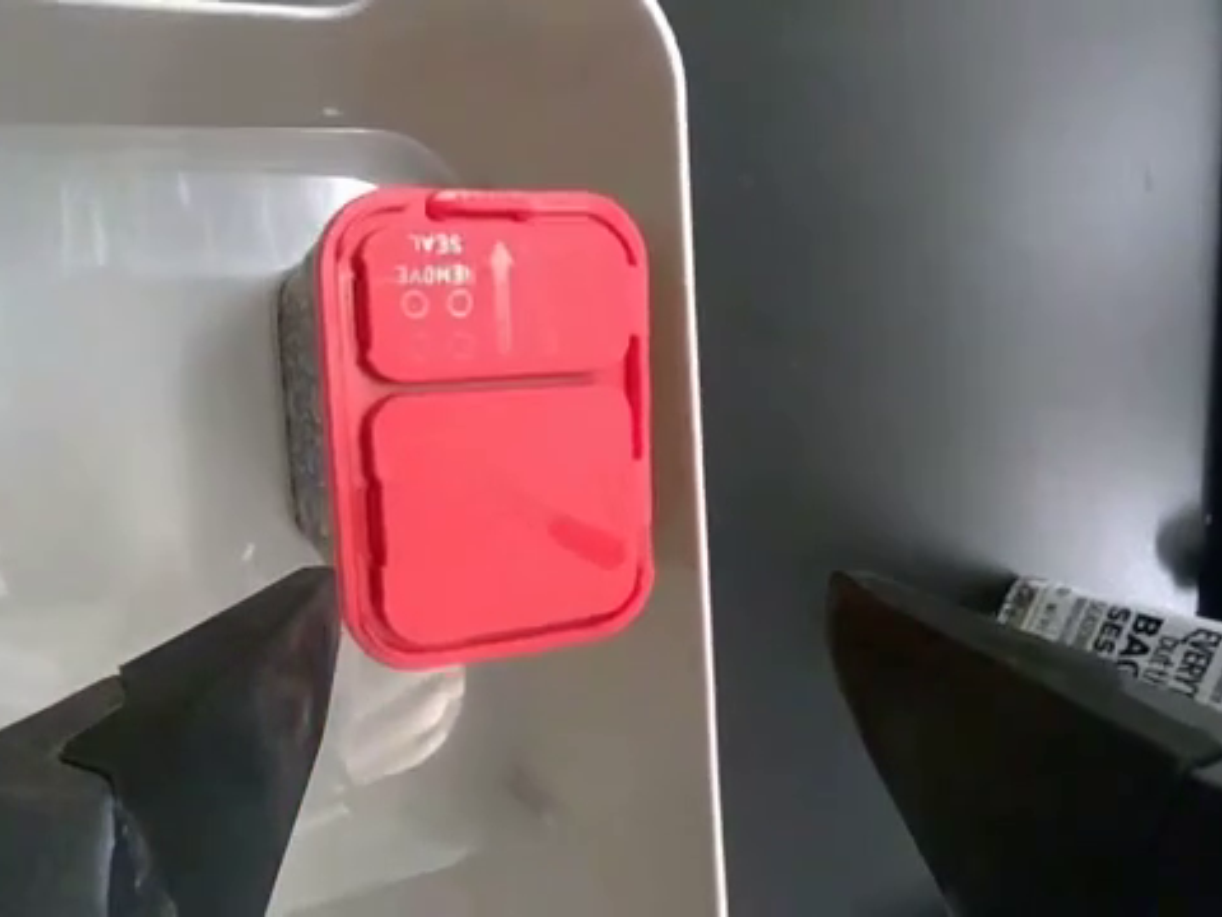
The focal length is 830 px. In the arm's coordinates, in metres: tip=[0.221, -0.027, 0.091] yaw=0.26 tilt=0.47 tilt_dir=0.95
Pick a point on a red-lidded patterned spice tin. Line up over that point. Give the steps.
Red-lidded patterned spice tin: at (487, 421)
Spot straight below the gripper: (562, 584)
Gap right in the picture ≈ -0.011 m
Gap up in the picture ≈ 0.025 m
Picture right, in the arm's axes = (cos(yaw), sin(yaw)) = (cos(0.26), sin(0.26)) = (0.966, 0.257)
Picture up, in the arm's axes = (-sin(yaw), cos(yaw)) = (-0.257, 0.966)
Move = gap right × picture right + gap up × picture up = -0.011 × (0.966, 0.257) + 0.025 × (-0.257, 0.966) = (-0.017, 0.021) m
Goal = tip + move = (0.221, -0.027) + (-0.017, 0.021) = (0.204, -0.006) m
Length of the move = √((-0.017)² + 0.021²) = 0.027 m
Already lined up (within 0.02 m)? 0.027 ≥ 0.02, so no
